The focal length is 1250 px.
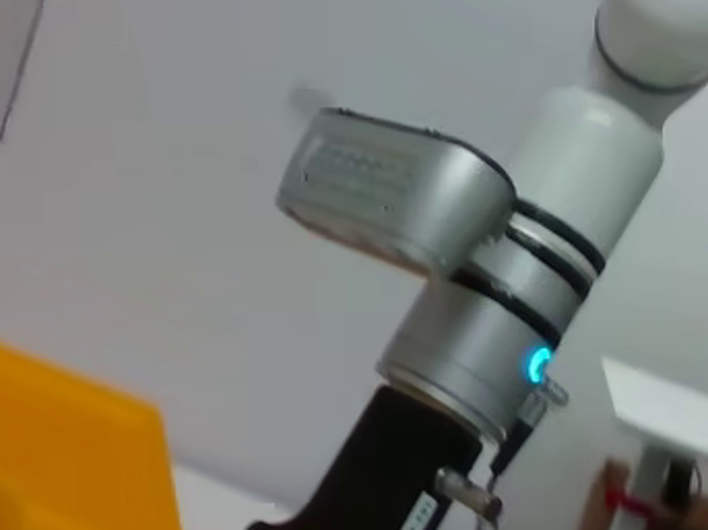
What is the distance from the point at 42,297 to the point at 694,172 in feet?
6.45

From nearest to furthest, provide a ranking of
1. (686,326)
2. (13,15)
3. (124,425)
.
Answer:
(124,425) < (13,15) < (686,326)

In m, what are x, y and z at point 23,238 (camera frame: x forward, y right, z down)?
(0.855, -0.223, -0.018)

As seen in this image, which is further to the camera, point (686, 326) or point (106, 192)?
point (686, 326)

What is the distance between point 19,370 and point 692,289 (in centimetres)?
223.3

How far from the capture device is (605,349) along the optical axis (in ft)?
8.72

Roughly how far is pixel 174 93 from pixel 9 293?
18.0 cm

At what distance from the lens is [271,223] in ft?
2.73

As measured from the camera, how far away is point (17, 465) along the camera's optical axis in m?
0.56

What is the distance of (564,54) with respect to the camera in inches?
31.08

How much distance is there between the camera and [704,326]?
2.63 metres

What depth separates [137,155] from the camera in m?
0.84

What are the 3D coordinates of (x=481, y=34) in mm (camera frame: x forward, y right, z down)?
(795, 81, -147)

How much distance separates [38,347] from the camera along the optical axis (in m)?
0.87

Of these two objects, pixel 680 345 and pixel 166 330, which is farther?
pixel 680 345

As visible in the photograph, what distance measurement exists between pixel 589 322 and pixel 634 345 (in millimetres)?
105

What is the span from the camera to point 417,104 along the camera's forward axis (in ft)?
2.65

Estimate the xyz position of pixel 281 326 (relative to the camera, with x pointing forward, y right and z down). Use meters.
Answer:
(0.843, -0.048, 0.041)

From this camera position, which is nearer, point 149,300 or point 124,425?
point 124,425

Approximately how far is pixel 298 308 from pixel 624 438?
196.9cm

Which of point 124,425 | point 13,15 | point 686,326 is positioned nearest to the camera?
point 124,425

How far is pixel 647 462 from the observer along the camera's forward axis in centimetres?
211.4

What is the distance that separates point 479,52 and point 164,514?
384 millimetres
